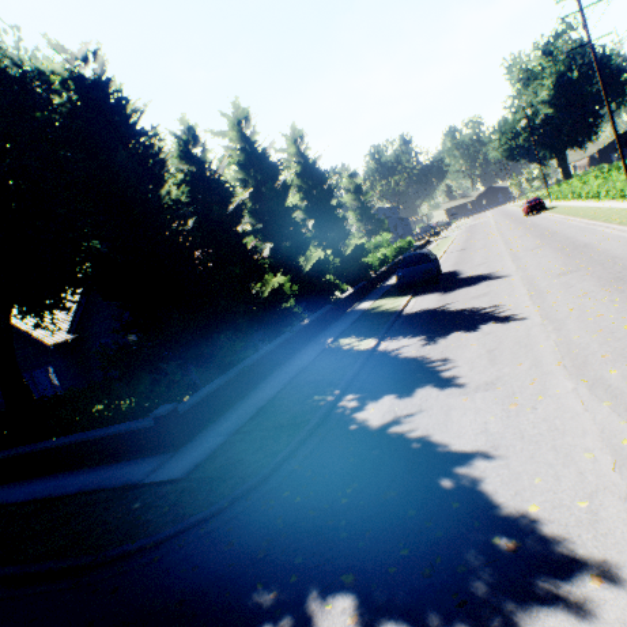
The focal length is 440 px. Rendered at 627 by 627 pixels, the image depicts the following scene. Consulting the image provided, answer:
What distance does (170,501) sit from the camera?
7.25 meters

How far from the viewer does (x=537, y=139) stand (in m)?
66.5

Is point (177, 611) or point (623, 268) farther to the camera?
point (623, 268)

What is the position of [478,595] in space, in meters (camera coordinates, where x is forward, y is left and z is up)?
(3.61, -1.34, -2.27)

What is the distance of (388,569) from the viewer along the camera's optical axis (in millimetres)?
4222

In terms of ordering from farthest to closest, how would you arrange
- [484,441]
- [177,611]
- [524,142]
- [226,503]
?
1. [524,142]
2. [226,503]
3. [484,441]
4. [177,611]

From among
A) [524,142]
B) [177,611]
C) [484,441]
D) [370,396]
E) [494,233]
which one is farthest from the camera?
[524,142]

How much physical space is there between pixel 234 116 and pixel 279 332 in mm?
10745

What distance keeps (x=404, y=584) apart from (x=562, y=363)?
193 inches

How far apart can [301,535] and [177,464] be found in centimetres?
435

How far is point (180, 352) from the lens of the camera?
509 inches

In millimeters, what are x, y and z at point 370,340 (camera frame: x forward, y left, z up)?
(13309, -1779, -804)

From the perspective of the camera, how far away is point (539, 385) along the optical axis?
6.75 m

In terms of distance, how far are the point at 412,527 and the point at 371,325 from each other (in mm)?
11037

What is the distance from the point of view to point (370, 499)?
5.42 m

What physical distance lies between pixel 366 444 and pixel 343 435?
0.71m

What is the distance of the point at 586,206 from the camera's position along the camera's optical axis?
31.8 meters

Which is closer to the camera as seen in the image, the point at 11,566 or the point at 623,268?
the point at 11,566

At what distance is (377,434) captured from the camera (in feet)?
23.4

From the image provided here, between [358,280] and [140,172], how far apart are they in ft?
50.7

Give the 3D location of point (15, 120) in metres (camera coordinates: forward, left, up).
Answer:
(13.40, 9.09, 5.94)

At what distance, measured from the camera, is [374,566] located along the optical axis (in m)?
4.33
